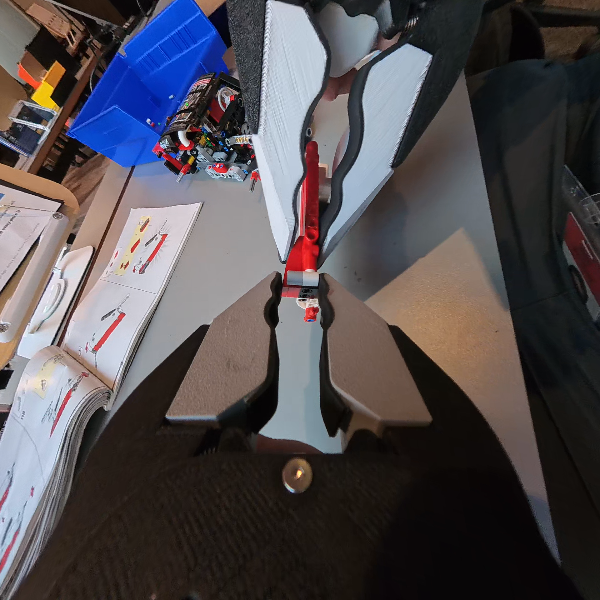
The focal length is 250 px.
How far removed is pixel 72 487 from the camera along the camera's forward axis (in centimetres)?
26.7

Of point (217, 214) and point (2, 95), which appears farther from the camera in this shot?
point (2, 95)

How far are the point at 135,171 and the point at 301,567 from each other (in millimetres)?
678

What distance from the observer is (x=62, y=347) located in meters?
0.380

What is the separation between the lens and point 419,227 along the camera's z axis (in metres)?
0.174

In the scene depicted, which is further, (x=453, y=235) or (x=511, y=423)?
(x=453, y=235)

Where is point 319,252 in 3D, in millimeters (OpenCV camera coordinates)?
(11, -27, 142)

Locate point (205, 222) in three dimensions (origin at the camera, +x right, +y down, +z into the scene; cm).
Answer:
(-12.0, -9.8, 31.7)

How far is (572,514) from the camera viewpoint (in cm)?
15.2

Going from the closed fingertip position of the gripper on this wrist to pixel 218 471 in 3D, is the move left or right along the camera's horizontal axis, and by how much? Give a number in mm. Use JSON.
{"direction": "left", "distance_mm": 16}

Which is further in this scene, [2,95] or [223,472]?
[2,95]

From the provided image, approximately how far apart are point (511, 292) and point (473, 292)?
0.100 meters

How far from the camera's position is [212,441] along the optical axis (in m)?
0.062

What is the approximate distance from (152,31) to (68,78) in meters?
1.801

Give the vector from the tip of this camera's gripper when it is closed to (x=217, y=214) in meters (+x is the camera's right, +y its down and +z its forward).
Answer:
(-0.102, -0.090, 0.157)

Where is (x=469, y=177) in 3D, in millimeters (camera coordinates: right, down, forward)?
(113, -82, 168)

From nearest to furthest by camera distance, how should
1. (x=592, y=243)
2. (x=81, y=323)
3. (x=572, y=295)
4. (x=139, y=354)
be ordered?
1. (x=592, y=243)
2. (x=572, y=295)
3. (x=139, y=354)
4. (x=81, y=323)

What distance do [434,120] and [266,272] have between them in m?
0.183

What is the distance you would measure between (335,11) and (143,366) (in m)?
0.321

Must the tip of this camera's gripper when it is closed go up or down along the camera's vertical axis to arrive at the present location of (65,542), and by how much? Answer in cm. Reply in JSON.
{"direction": "down", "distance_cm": 5.8}

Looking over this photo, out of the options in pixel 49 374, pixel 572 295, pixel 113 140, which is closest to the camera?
pixel 572 295

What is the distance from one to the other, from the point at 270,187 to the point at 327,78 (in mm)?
47

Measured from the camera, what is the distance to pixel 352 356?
0.267ft

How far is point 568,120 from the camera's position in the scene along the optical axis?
0.213 meters

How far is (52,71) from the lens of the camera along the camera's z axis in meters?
1.640

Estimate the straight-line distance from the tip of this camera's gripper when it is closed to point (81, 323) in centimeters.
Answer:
39.8

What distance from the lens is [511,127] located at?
230 mm
